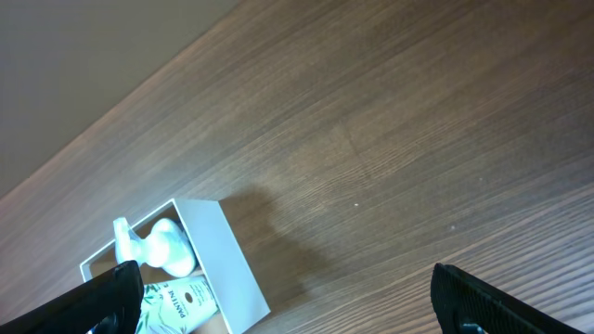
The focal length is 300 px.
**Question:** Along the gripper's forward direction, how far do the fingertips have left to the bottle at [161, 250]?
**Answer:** About 8.1 in along the axis.

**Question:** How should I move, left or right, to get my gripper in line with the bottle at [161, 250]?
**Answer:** Going by the photo, left.

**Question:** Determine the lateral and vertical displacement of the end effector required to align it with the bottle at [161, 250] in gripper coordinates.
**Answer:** The gripper should go 6.2 in left and 6.5 in down.

